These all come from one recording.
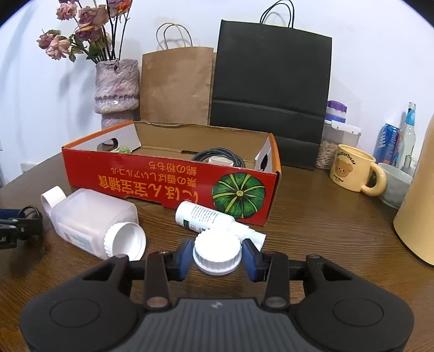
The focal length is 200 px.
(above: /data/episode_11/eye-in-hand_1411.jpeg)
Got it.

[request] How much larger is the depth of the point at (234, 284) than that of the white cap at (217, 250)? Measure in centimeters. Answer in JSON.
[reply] {"value_cm": 3.0}
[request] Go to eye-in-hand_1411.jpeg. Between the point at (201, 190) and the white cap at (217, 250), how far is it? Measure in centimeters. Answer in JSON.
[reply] {"value_cm": 10.6}
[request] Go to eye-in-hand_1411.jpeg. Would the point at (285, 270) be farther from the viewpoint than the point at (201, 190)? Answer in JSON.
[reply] {"value": false}
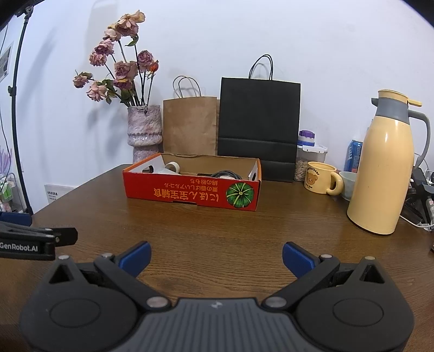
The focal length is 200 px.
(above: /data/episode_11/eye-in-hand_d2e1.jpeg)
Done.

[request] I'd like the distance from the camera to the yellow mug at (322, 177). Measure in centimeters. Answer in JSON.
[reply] {"value_cm": 53.5}
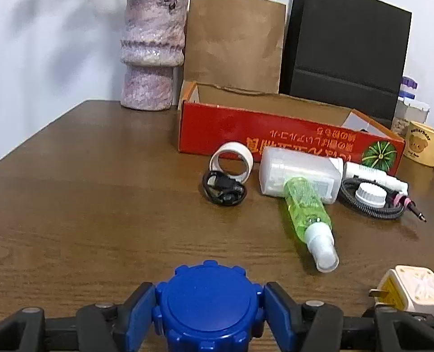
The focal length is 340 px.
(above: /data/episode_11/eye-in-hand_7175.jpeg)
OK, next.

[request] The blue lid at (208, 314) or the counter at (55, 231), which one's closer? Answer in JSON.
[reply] {"value": "blue lid"}
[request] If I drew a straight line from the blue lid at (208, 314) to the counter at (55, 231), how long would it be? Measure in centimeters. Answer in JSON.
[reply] {"value_cm": 17.8}
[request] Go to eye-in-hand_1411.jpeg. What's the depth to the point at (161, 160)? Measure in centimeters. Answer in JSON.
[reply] {"value_cm": 22.0}
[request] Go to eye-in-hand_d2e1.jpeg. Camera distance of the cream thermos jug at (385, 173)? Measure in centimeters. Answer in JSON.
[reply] {"value_cm": 30.3}
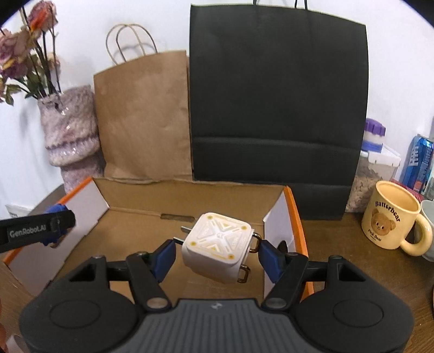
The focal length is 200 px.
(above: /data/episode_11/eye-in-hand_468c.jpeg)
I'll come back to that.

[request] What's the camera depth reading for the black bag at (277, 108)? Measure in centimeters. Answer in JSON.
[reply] {"value_cm": 24.1}
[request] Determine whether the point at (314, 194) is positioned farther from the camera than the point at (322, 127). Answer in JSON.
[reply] {"value": true}
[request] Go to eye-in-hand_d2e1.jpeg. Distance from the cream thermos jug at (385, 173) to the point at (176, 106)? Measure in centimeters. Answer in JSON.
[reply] {"value_cm": 67.4}
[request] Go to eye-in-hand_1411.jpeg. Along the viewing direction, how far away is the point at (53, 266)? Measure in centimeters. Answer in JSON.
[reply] {"value_cm": 14.6}
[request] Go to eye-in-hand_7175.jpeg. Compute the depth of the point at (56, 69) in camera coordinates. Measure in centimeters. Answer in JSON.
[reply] {"value_cm": 72.5}
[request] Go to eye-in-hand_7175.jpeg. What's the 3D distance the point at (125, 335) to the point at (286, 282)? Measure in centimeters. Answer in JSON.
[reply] {"value_cm": 16.3}
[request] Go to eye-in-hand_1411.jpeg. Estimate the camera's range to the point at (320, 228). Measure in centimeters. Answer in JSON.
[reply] {"value_cm": 24.4}
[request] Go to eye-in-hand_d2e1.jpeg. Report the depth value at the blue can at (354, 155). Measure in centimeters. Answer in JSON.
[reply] {"value_cm": 62.6}
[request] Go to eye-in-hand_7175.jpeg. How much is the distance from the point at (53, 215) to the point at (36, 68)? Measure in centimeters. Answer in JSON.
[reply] {"value_cm": 62.1}
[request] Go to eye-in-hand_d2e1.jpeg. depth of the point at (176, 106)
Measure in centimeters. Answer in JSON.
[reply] {"value_cm": 67.0}
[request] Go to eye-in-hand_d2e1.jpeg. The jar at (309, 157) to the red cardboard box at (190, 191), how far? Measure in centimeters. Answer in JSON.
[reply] {"value_cm": 41.4}
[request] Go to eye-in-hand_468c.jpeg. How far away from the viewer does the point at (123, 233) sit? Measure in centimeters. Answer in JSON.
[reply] {"value_cm": 29.4}
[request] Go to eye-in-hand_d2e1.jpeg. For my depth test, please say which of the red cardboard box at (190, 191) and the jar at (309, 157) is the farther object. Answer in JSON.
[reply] {"value": "jar"}
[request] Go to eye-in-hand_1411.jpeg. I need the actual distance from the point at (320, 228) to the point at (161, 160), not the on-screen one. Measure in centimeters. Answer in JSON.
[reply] {"value_cm": 22.0}
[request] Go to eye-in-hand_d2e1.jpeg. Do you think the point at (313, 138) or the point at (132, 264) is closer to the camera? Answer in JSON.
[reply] {"value": "point at (132, 264)"}
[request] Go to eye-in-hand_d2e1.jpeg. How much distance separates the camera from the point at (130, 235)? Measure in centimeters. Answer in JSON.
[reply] {"value_cm": 33.7}
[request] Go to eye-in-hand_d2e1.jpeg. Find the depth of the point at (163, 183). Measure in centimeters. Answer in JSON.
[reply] {"value_cm": 44.4}
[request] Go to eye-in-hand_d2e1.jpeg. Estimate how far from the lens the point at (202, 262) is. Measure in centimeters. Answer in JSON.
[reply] {"value_cm": 28.5}
